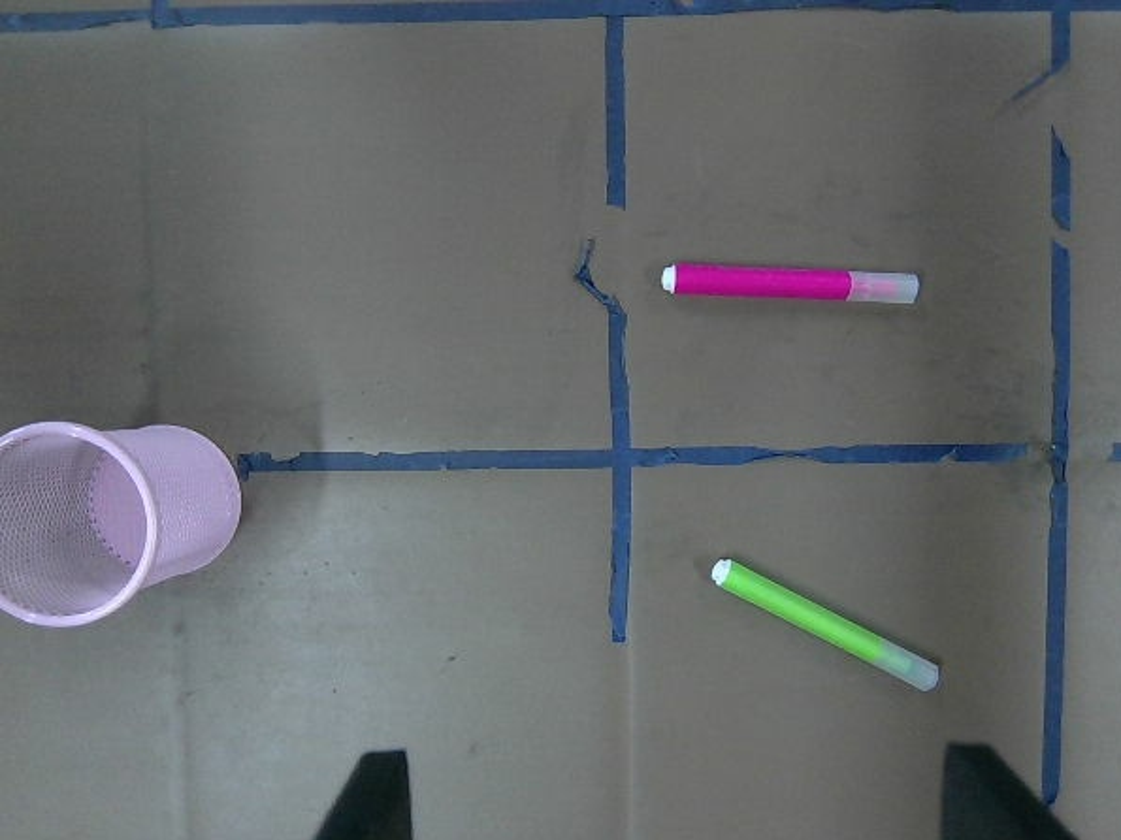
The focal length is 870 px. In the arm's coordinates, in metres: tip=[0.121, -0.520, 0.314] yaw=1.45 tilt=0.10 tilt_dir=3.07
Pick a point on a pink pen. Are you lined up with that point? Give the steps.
Pink pen: pixel (681, 277)
Going straight down, the gripper lands at: (634, 563)
Gap right in the picture ≈ 0.027 m
Gap up in the picture ≈ 0.152 m
Picture right, in the arm's axes = (cos(yaw), sin(yaw)) = (cos(1.45), sin(1.45)) = (0.121, 0.993)
Picture up, in the arm's axes = (-sin(yaw), cos(yaw)) = (-0.993, 0.121)
Move = gap right × picture right + gap up × picture up = 0.027 × (0.121, 0.993) + 0.152 × (-0.993, 0.121) = (-0.148, 0.045) m
New position = tip + move = (0.121, -0.520) + (-0.148, 0.045) = (-0.027, -0.475) m
Length of the move = √((-0.148)² + 0.045²) = 0.155 m
Lined up (within 0.02 m)? 0.155 ≥ 0.02, so no
